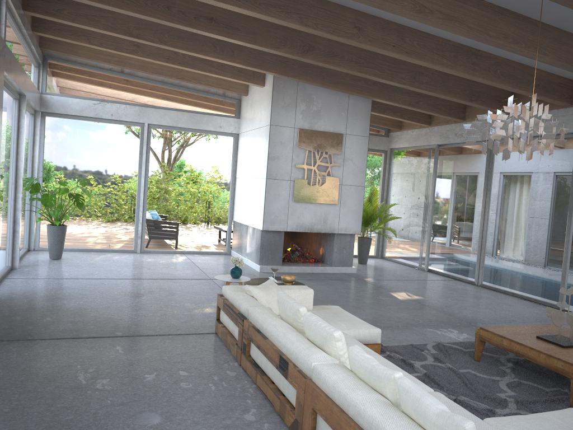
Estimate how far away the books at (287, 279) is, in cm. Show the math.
Edges: (268, 278), (295, 278)
Real size ≈ 32.6 cm
Size in pixels = 295 − 268 = 27 px
Focal length ≈ 500 px
Distance from the camera = focal length × real size ÷ size in pixels = 500 × 32.6 ÷ 27 = 603.7 cm
